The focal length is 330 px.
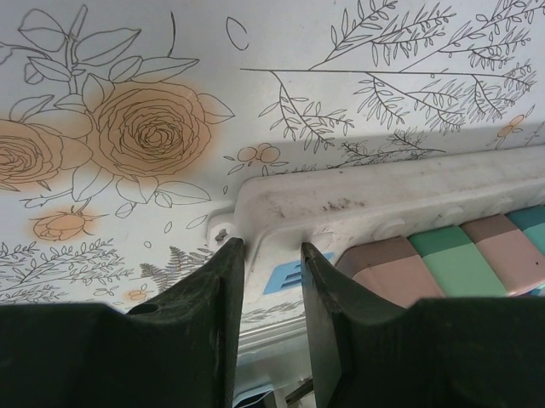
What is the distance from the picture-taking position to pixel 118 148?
11.2 centimetres

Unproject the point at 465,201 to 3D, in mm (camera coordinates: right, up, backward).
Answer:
(106, 2, -178)

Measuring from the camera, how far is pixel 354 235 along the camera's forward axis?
0.163 meters

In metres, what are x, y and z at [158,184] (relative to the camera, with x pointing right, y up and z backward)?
(-0.044, 0.008, -0.133)

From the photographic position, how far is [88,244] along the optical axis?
0.481 feet

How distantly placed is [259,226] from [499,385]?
110 millimetres

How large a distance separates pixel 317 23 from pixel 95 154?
3.26 inches

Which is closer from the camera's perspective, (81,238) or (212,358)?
(212,358)

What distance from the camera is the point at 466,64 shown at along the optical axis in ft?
0.453

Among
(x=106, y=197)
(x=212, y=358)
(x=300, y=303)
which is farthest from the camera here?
(x=300, y=303)

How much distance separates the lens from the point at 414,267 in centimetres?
17.2

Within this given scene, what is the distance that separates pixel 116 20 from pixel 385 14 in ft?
0.266

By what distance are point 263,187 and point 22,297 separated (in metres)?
0.130

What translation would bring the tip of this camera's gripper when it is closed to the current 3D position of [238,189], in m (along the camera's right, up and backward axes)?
(-0.015, 0.026, -0.003)

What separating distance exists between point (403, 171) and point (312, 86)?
7.9cm

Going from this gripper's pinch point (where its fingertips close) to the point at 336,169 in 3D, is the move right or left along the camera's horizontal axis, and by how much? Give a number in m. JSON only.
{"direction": "right", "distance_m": 0.032}

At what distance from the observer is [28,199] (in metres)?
0.116

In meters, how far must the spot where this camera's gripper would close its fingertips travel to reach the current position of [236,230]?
0.022

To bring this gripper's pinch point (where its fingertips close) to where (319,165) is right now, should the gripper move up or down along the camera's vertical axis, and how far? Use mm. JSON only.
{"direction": "up", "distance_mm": 38}

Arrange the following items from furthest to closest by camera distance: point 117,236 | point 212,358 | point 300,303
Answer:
point 300,303 → point 117,236 → point 212,358

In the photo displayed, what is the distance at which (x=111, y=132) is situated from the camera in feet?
0.349

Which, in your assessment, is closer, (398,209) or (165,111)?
(165,111)

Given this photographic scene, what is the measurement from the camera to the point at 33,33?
0.078m

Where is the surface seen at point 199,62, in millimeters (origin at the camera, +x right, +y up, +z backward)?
(-21, 42, -98)

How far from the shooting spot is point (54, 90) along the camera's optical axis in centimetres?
9.0

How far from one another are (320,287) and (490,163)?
162 mm

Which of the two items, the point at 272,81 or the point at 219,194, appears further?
the point at 219,194
